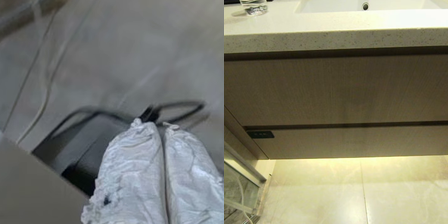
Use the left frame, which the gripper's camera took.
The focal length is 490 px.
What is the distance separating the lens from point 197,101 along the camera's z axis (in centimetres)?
98.7

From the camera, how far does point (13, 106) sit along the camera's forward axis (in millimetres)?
1187

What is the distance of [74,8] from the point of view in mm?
1162

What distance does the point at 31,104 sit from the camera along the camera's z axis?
116.4 cm

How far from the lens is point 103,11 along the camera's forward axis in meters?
1.127

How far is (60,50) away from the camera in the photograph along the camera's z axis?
3.807ft

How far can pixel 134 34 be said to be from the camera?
1.080 metres

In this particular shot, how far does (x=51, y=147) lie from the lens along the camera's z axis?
3.192ft

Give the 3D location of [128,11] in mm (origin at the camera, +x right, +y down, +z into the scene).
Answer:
(35, -216, 1097)

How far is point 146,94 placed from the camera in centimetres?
104.1
